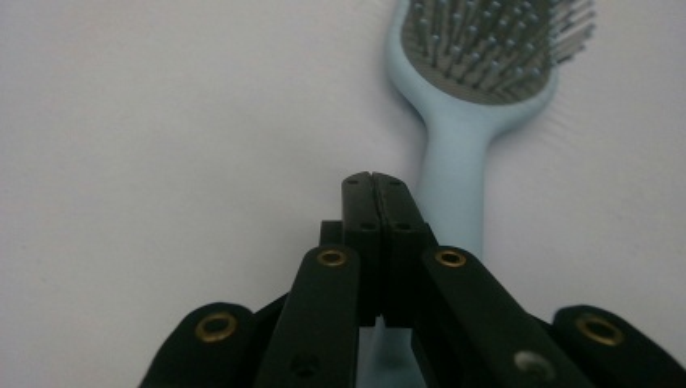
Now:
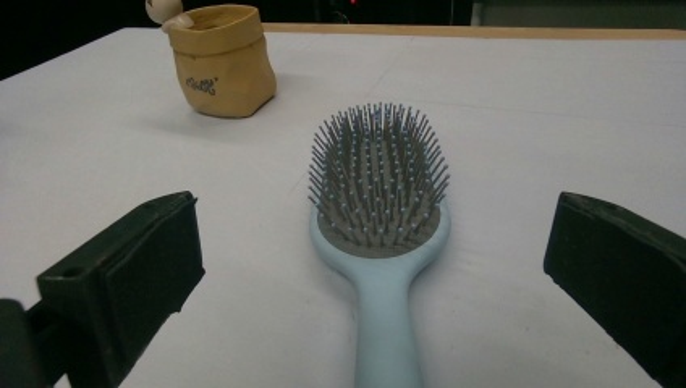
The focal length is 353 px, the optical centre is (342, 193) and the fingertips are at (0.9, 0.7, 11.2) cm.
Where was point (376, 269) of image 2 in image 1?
[459, 111]
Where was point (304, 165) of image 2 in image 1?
out of view
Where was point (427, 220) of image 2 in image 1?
[536, 77]
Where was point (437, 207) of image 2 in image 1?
[551, 66]
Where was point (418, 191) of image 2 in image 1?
[537, 38]
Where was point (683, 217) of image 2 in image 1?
out of view
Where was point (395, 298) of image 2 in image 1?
[473, 150]
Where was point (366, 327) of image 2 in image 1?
[430, 172]
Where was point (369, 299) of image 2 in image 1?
[442, 143]
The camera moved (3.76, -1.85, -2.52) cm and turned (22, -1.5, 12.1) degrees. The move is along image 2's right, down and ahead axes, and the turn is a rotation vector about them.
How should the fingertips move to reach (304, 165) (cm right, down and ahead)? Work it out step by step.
Same point in image 1: out of view, so can't triangulate
Estimated depth ≈ 24.8 cm
Right of the camera = (x − centre x) × depth / focal length = (304 − 342) × 24.8 / 353 = -2.7 cm
Down from the camera = (y − centre y) × depth / focal length = (165 − 193) × 24.8 / 353 = -2.0 cm
From the fingertips = (right, down, depth) − fingertips = (-2.7, -2.0, 24.8) − (0.9, 0.7, 11.2) = (-3.6, -2.7, 13.6) cm
Between the fingers? no
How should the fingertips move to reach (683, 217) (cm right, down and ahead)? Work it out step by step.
Same point in image 1: out of view, so can't triangulate
Estimated depth ≈ 17.5 cm
Right of the camera ≈ 17.1 cm
Down from the camera ≈ 1.2 cm
From the fingertips = (right, down, depth) − fingertips = (17.1, 1.2, 17.5) − (0.9, 0.7, 11.2) = (16.2, 0.5, 6.3) cm
Between the fingers? no
